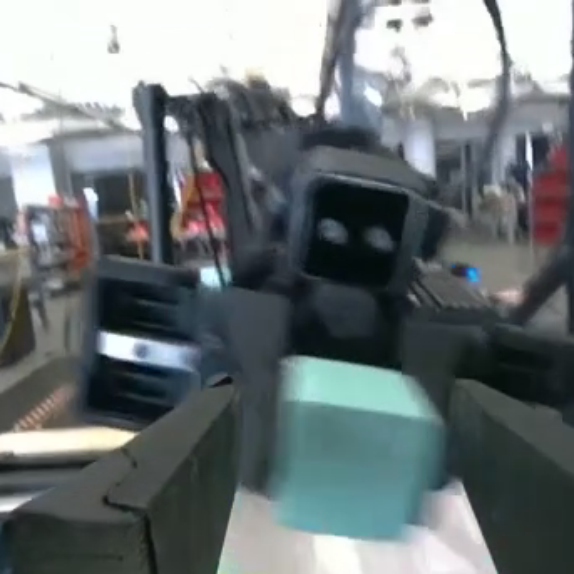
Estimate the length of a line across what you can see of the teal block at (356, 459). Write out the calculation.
Actual size: about 3.9 cm
Edges: (349, 535), (366, 367)
Apparent size = sqrt((366 - 349)^2 + (535 - 367)^2) = 169 px
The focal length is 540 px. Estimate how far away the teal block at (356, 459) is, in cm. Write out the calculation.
Depth = focal length * actual size / apparent size = 540 * 3.9 / 169 = 12.5 cm
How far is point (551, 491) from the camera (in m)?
0.072
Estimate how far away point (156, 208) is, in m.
0.960
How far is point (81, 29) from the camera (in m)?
4.188
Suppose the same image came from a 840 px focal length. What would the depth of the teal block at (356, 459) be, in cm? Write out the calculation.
Depth = focal length * actual size / apparent size = 840 * 3.9 / 169 = 19.4 cm
